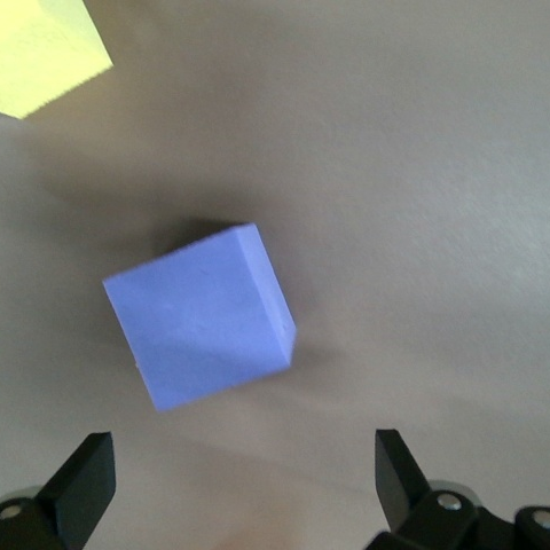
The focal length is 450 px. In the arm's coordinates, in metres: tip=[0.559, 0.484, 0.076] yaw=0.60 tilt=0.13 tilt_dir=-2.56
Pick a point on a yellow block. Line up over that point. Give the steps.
Yellow block: at (5, 56)
Going straight down, the gripper lands at: (270, 372)
Offset right in the picture ≈ -0.103 m
Offset up in the picture ≈ 0.148 m
Picture right, in the arm's axes = (cos(yaw), sin(yaw)) = (cos(0.60), sin(0.60)) = (0.825, 0.565)
Picture up, in the arm's axes = (-sin(yaw), cos(yaw)) = (-0.565, 0.825)
Move = offset right × picture right + offset up × picture up = -0.103 × (0.825, 0.565) + 0.148 × (-0.565, 0.825) = (-0.169, 0.064) m
New position = tip + move = (0.559, 0.484) + (-0.169, 0.064) = (0.390, 0.548) m
Length of the move = √((-0.169)² + 0.064²) = 0.181 m
Lined up before moving (within 0.02 m)? 0.181 ≥ 0.02, so no
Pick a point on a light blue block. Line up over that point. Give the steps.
Light blue block: at (204, 315)
Going straight down, the gripper lands at: (270, 372)
Offset right in the picture ≈ -0.016 m
Offset up in the picture ≈ 0.044 m
Picture right, in the arm's axes = (cos(yaw), sin(yaw)) = (cos(0.60), sin(0.60)) = (0.825, 0.565)
Picture up, in the arm's axes = (-sin(yaw), cos(yaw)) = (-0.565, 0.825)
Move = offset right × picture right + offset up × picture up = -0.016 × (0.825, 0.565) + 0.044 × (-0.565, 0.825) = (-0.038, 0.027) m
New position = tip + move = (0.559, 0.484) + (-0.038, 0.027) = (0.521, 0.511) m
Length of the move = √((-0.038)² + 0.027²) = 0.047 m
Lined up before moving (within 0.02 m)? 0.047 ≥ 0.02, so no
